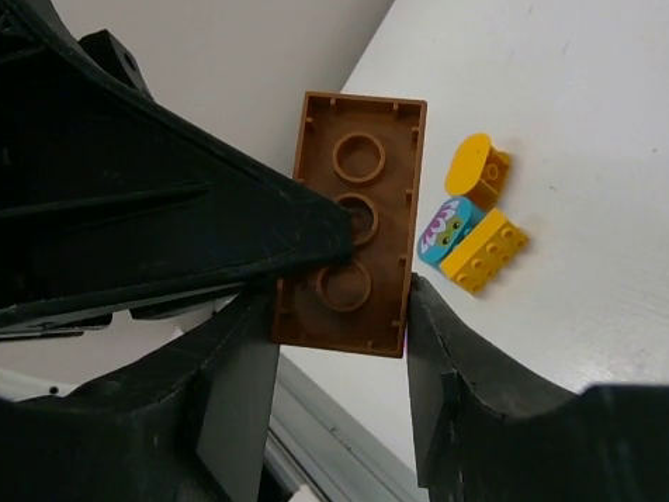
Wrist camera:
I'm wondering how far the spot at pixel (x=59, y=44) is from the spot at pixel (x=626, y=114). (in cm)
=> 39.6
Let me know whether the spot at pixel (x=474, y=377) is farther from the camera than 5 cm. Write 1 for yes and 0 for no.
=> 1
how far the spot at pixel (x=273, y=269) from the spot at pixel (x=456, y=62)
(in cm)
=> 54.4
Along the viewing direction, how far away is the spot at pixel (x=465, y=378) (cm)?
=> 8.1
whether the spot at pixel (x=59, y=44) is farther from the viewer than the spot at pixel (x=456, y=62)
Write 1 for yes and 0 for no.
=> 0
